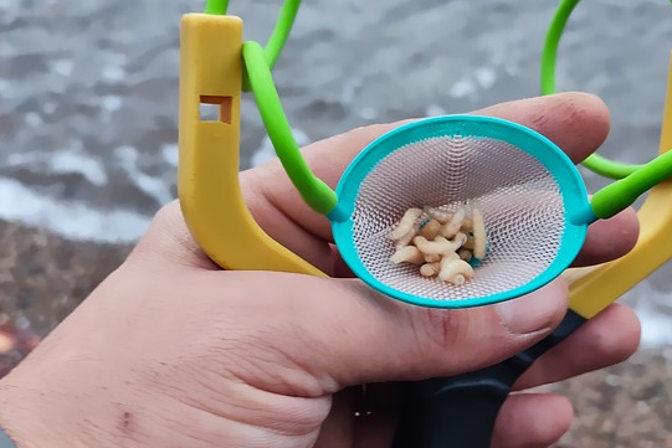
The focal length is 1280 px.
please estimate depth for the yellow slingshot frame
Use inches. Return JSON.

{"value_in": 12.4}

What is the Euclidean distance between the white mesh net @ (451, 186) and the yellow slingshot frame @ (263, 252)? Use inches. Return JSON.

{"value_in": 2.0}

Before I do anything, I need to know how wide the white mesh net is. Use inches. Return JSON.

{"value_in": 2.0}

